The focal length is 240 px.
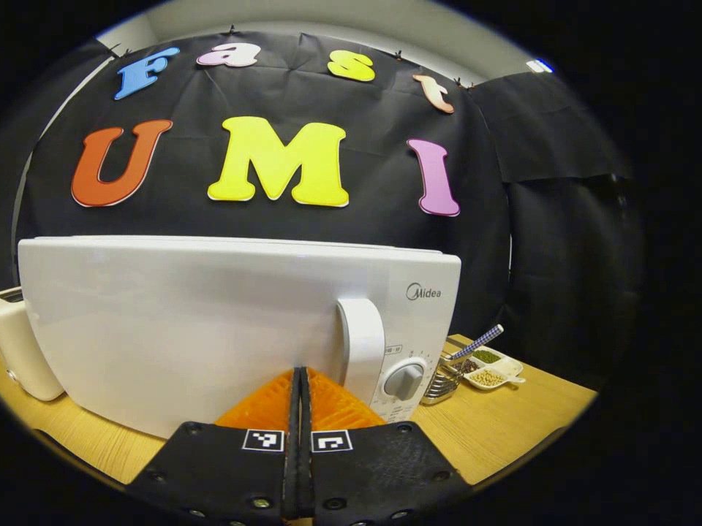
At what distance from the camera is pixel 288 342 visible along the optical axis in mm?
127

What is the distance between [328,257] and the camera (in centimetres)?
12.9

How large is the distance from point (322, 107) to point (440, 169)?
407mm

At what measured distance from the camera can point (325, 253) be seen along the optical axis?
12.9 cm

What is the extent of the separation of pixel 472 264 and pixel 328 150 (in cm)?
57.1

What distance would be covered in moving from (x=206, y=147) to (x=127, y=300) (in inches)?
20.47

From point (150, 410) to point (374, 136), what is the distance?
2.514 ft

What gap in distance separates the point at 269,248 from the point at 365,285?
2.37 inches

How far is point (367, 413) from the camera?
0.09m

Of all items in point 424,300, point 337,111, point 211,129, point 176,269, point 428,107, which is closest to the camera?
point 176,269

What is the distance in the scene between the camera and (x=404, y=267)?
145 millimetres

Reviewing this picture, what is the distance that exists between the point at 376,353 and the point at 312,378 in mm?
44

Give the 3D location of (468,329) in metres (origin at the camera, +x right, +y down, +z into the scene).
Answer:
(0.411, 0.250, 0.700)

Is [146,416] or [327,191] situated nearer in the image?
[146,416]

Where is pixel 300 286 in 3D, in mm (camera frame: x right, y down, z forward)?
(-28, 15, 126)

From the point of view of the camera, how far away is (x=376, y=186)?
0.57 meters

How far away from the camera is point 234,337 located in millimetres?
116

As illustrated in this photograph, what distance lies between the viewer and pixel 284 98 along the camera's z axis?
19.29 inches

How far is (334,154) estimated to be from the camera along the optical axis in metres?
0.54

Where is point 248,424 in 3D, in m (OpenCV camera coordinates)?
(-0.039, 0.079, 0.070)

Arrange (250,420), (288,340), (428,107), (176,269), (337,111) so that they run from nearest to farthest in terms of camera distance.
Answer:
(250,420)
(176,269)
(288,340)
(337,111)
(428,107)

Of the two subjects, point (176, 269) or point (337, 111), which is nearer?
point (176, 269)

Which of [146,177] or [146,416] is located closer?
[146,416]
